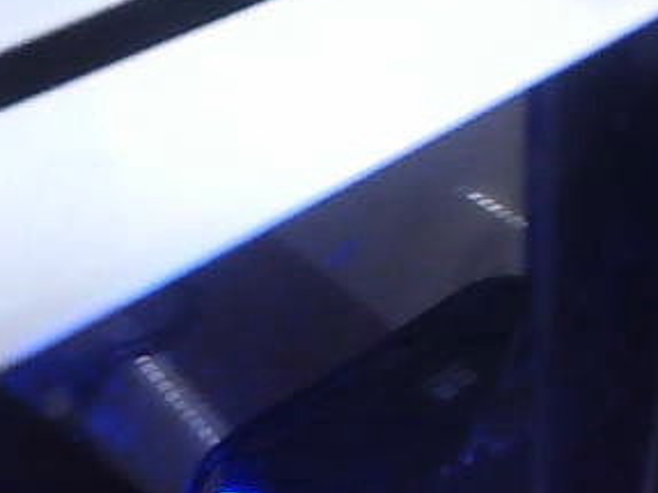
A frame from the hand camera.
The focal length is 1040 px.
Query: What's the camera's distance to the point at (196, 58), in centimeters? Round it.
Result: Close to 11 cm.
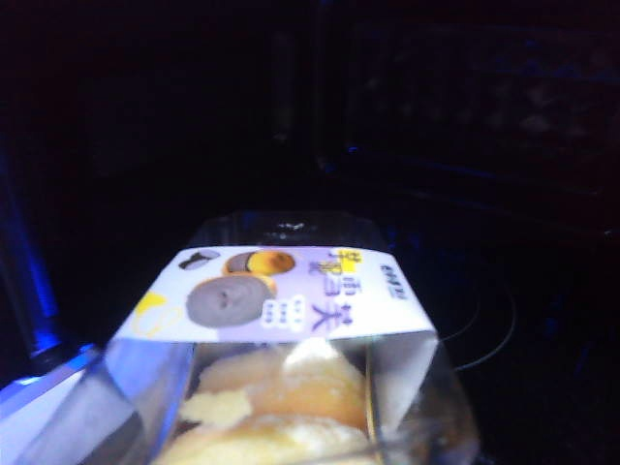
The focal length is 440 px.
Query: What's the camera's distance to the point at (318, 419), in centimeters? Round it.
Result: Close to 8 cm.
